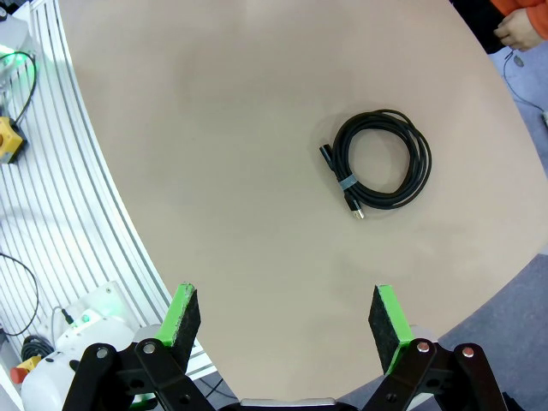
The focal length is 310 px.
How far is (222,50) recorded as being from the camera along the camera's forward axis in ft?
1.239

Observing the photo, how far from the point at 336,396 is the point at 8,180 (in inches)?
31.00

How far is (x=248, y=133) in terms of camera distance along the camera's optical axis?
377 millimetres

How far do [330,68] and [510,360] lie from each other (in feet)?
5.994

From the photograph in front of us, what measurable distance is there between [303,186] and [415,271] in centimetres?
18.5

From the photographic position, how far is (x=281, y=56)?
1.238ft

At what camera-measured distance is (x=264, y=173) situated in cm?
37.7

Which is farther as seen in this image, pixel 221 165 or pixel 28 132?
pixel 28 132

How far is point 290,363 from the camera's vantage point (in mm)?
376

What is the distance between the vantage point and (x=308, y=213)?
37.7cm

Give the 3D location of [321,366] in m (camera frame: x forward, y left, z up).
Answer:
(0.376, -0.061, -0.204)

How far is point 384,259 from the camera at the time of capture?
376 millimetres

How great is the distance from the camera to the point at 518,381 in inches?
48.82

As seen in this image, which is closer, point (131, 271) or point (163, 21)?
point (163, 21)

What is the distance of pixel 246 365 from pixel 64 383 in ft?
0.834

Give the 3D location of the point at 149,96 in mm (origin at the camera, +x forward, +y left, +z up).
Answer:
(378, 170, 157)

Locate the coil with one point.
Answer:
(382, 158)

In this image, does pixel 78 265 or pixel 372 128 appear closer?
pixel 372 128
